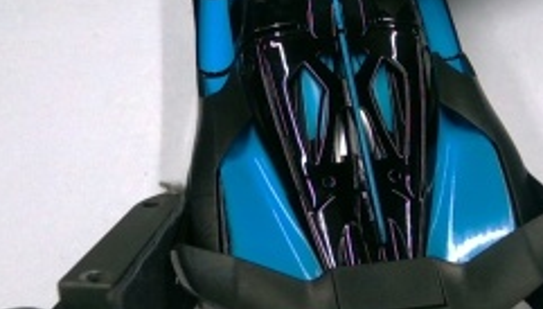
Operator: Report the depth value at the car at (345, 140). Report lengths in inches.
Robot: 3.3 inches.
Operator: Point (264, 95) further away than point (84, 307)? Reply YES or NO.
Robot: YES.
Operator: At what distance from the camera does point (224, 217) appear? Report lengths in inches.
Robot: 3.1 inches.
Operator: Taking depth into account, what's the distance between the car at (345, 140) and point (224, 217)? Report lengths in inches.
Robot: 0.9 inches.
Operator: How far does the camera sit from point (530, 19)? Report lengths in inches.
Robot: 5.9 inches.
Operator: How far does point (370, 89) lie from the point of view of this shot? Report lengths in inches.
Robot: 3.4 inches.
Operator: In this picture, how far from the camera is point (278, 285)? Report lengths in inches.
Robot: 2.7 inches.
